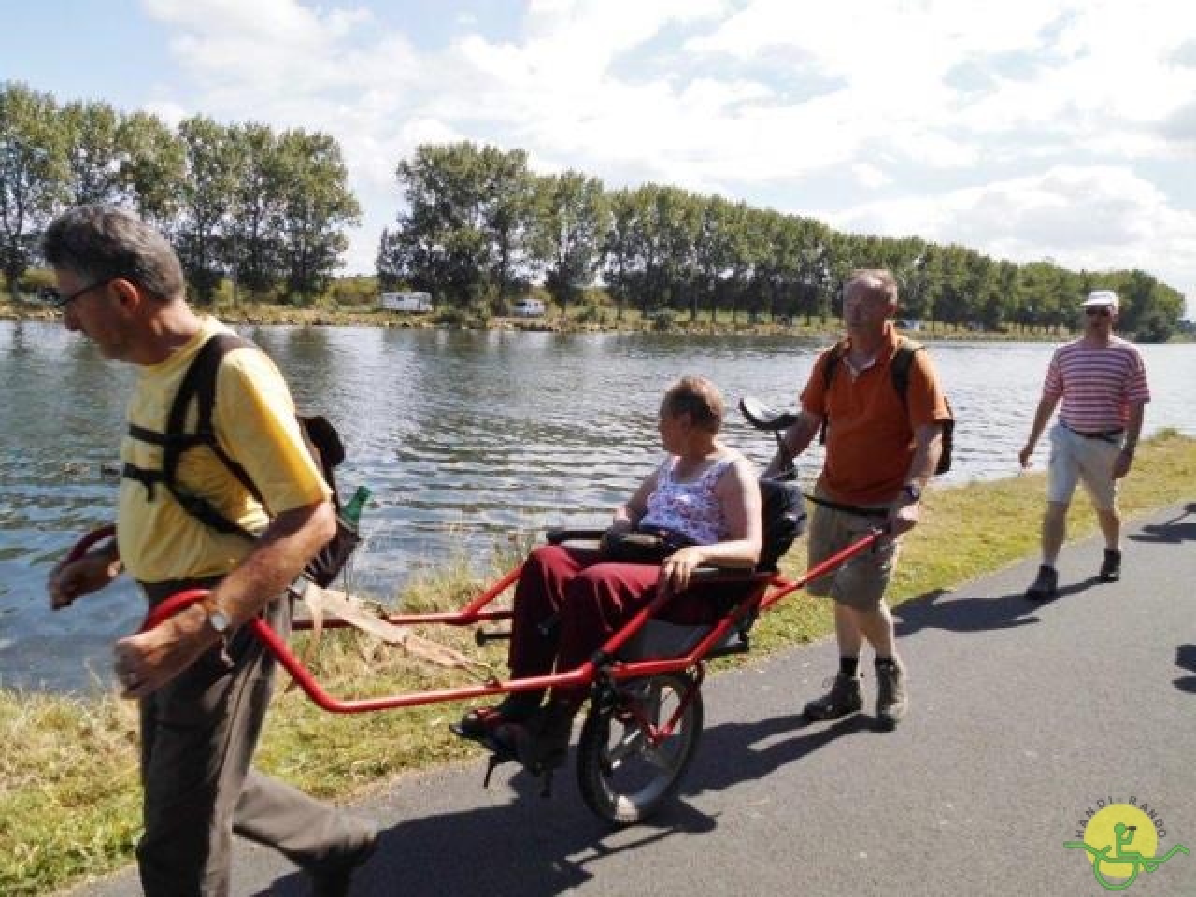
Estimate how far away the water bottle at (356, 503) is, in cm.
294.6
